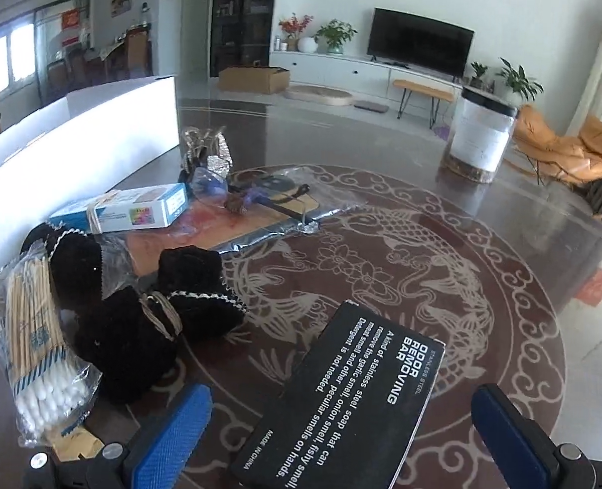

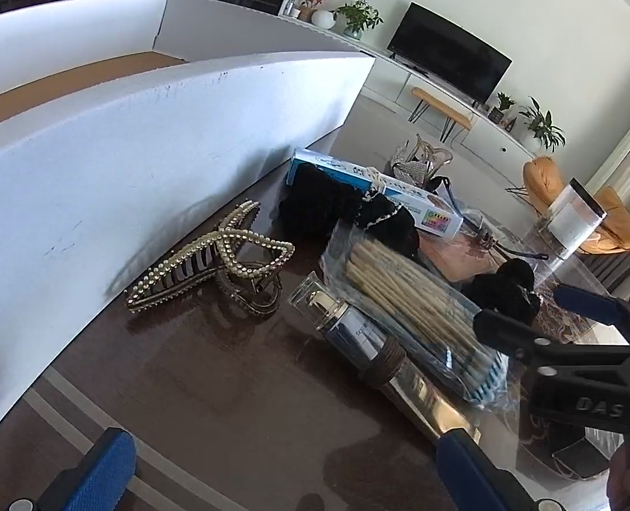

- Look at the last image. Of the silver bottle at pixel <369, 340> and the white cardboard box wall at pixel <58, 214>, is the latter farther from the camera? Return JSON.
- {"estimate": false}
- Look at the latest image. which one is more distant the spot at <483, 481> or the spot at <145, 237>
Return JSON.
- {"estimate": "spot at <145, 237>"}
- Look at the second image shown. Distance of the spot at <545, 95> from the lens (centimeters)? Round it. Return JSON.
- {"estimate_cm": 231}
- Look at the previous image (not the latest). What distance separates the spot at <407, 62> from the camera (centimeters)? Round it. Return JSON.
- {"estimate_cm": 237}
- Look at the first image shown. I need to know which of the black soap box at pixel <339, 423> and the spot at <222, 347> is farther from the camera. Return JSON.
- {"estimate": "spot at <222, 347>"}
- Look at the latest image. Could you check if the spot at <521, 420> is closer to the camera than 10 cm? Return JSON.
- {"estimate": false}
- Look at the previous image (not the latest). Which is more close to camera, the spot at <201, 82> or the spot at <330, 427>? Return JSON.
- {"estimate": "spot at <330, 427>"}
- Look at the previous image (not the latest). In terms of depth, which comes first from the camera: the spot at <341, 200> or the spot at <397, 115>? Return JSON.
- {"estimate": "spot at <341, 200>"}
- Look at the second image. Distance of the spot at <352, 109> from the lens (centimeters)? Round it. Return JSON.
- {"estimate_cm": 52}
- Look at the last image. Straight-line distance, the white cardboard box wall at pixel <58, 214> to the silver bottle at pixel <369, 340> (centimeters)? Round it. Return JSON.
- {"estimate_cm": 14}
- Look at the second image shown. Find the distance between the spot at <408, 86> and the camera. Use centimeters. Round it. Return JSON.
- {"estimate_cm": 258}
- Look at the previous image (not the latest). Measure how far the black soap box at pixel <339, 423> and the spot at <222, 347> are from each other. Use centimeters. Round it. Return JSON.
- {"estimate_cm": 9}
